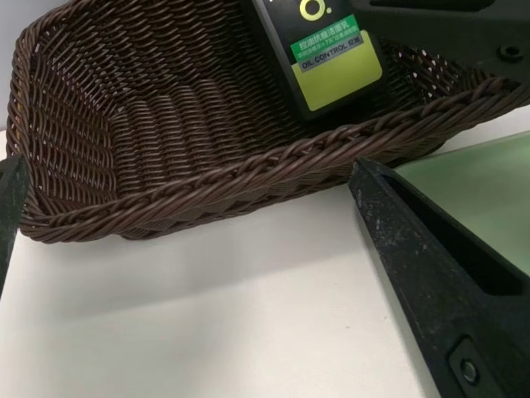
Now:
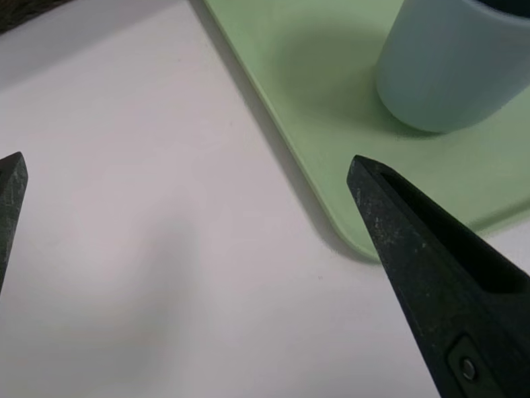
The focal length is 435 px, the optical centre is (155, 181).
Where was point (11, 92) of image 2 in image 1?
[153, 309]
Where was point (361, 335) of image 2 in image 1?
out of view
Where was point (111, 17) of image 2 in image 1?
[274, 249]
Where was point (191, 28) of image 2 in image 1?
[368, 288]
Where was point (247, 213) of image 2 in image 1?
out of view
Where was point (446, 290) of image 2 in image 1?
on the gripper
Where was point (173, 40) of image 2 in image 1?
[343, 298]
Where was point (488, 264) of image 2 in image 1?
on the gripper
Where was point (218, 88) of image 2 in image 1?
[397, 384]
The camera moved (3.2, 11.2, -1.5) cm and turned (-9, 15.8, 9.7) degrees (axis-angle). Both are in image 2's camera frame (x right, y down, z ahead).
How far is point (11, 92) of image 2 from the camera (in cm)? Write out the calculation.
Match in image 1: (153, 309)
Lens distortion: small
Corrected for the turn = (153, 309) rotated by (9, -15.8, -9.7) degrees = (49, 249)
Shift in y = 249 - 92 = 157 px
Pixels from centre = 249 - 181 = 68 px
Depth = (focal length * move down - pixels from centre * move ahead) / shift = (435 * 11.2 - 68 * (-1.5)) / 157 = (4872 - (-102)) / 157 = 4974 / 157 = 31.7 cm
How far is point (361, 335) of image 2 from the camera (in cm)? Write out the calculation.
Match in image 1: out of view, so can't triangulate
Estimated depth: about 22.1 cm
